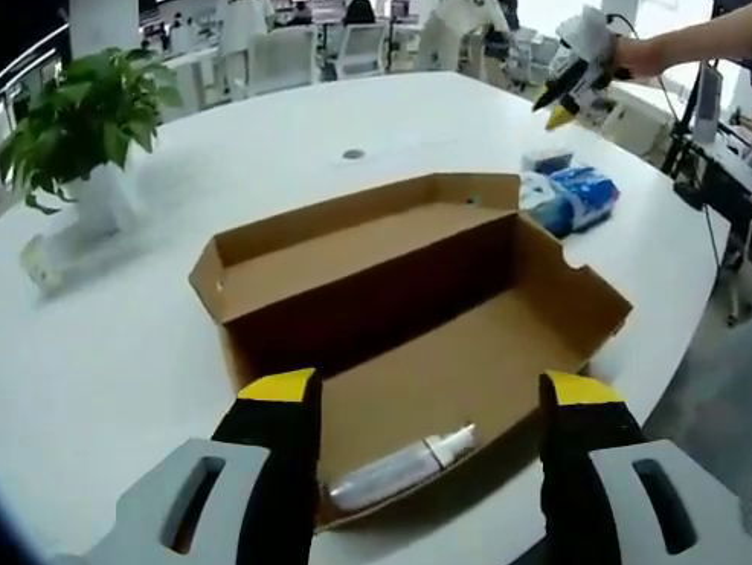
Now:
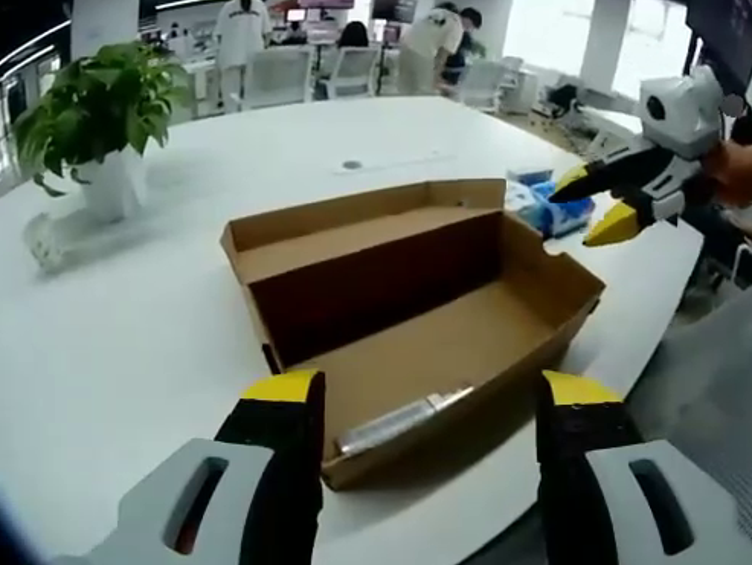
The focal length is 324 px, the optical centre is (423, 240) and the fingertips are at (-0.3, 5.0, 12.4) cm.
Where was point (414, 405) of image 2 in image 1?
[413, 448]
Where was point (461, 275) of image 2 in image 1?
[471, 286]
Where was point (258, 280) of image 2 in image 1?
[235, 317]
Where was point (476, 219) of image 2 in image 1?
[488, 224]
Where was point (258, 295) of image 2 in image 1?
[236, 332]
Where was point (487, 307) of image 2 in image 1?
[500, 323]
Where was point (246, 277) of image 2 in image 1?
[222, 314]
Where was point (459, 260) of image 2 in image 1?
[468, 271]
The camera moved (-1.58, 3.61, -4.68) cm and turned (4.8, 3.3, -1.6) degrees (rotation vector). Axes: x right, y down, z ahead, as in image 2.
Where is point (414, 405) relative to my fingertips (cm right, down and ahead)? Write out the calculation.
Match in image 1: (413, 448)
Lens distortion: too large to triangulate
Depth by eye ≈ 23.0 cm
Right of the camera ≈ -0.7 cm
Down from the camera ≈ 13.0 cm
From the fingertips = (right, down, depth) - fingertips = (-0.7, 13.0, 23.0) - (-0.3, 5.0, 12.4) = (-0.4, 8.0, 10.6) cm
Is that point where the fingertips would close? no
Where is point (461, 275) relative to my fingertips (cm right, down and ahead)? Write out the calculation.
Match in image 1: (471, 286)
Lens distortion: small
With the camera's turn undone = (471, 286) rotated by (-4.8, -3.3, 1.6) degrees = (451, 315)
Shift in y = 315 - 275 = 40 px
Pixels from centre = 315 - 240 = 75 px
Depth = (focal length × move down - pixels from centre × move ahead) / shift = (324 × 3.61 - 75 × (-4.68)) / 40 = (1169.64 - (-351)) / 40 = 1520.64 / 40 = 38.0 cm
Right of the camera = (x - centre x) × depth / focal length = (461 - 423) × 38.0 / 324 = 4.5 cm
Down from the camera = (y - centre y) × depth / focal length = (275 - 240) × 38.0 / 324 = 4.1 cm
From the fingertips = (right, down, depth) - fingertips = (4.5, 4.1, 38.0) - (-0.3, 5.0, 12.4) = (4.8, -0.9, 25.6) cm
Is that point where the fingertips would close? no
